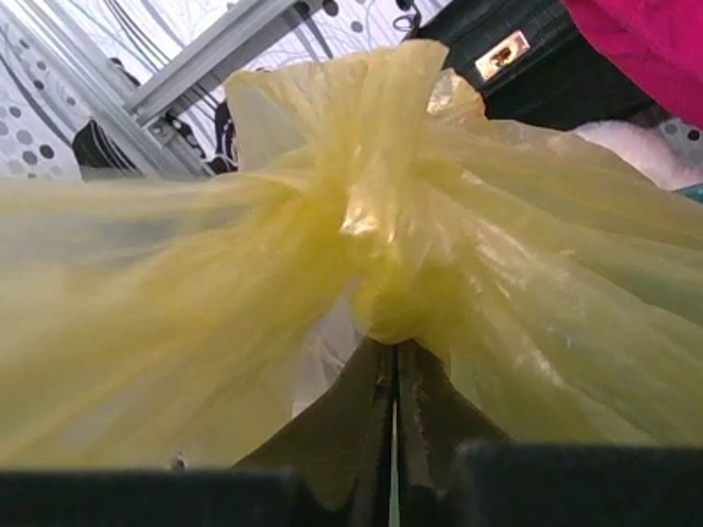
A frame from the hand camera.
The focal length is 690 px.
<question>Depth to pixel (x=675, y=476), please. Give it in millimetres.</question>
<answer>33 mm.</answer>
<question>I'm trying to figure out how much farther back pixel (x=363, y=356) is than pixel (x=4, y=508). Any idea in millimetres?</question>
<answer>91 mm.</answer>
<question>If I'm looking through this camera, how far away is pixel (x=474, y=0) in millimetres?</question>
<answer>494 mm.</answer>
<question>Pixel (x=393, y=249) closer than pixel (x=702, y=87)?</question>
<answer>Yes.</answer>
